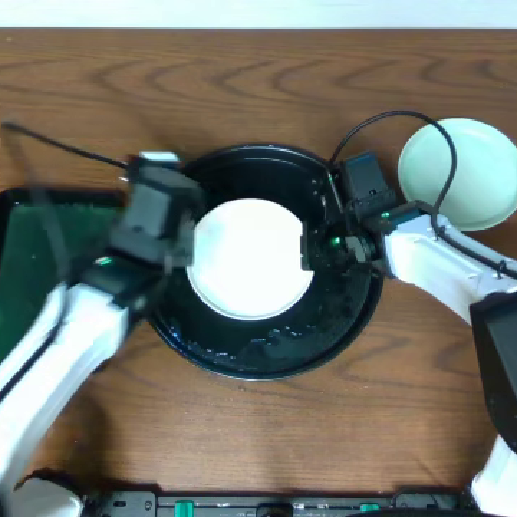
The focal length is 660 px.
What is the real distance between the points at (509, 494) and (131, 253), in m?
0.420
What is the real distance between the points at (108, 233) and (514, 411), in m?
0.453
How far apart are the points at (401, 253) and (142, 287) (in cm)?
25.8
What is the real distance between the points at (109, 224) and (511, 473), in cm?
47.4
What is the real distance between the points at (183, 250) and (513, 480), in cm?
40.4
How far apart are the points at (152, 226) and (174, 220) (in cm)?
3.0
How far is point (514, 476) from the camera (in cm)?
58.3
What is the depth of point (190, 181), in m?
0.638
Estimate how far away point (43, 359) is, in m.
0.491
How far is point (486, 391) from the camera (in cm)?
52.5
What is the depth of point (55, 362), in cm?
49.3
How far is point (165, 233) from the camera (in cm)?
62.8
